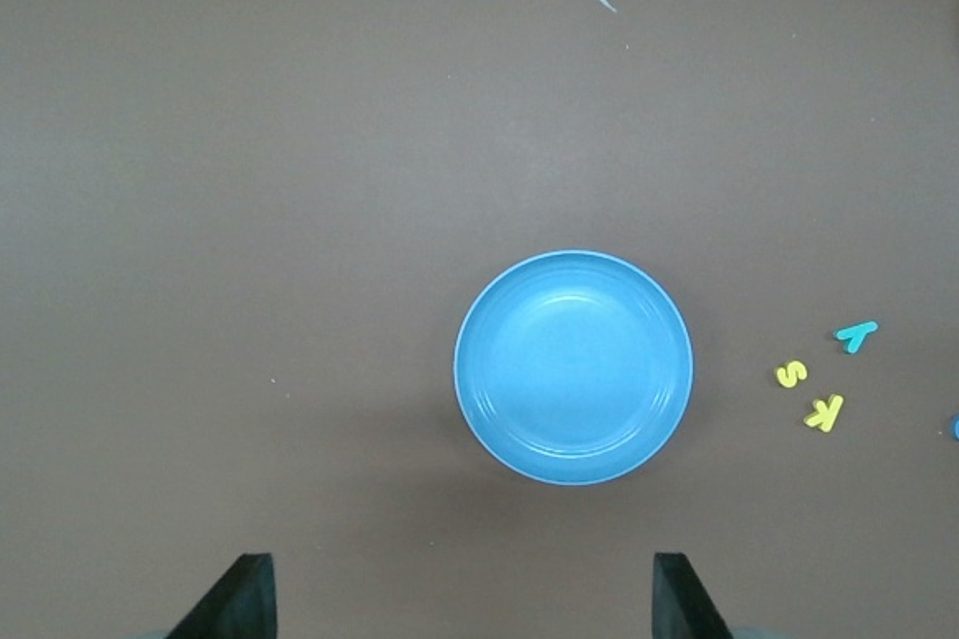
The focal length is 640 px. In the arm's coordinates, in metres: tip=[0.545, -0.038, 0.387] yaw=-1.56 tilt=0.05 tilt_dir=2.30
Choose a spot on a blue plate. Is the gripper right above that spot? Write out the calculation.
Blue plate: pixel (572, 358)
Going straight down, the gripper lands at: (512, 342)
Error right in the picture ~ 0.052 m
Error up in the picture ~ -0.015 m
Picture right, in the arm's axes = (cos(yaw), sin(yaw)) = (cos(-1.56), sin(-1.56)) = (0.011, -1.000)
Picture up, in the arm's axes = (-sin(yaw), cos(yaw)) = (1.000, 0.011)
Move = error right * picture right + error up * picture up = 0.052 * (0.011, -1.000) + (-0.015) * (1.000, 0.011) = (-0.014, -0.052) m
Goal = tip + move = (0.545, -0.038) + (-0.014, -0.052) = (0.531, -0.090) m
Distance to move = sqrt((-0.014)**2 + (-0.052)**2) = 0.054 m
Lined up (within 0.02 m)? 0.054 >= 0.02, so no
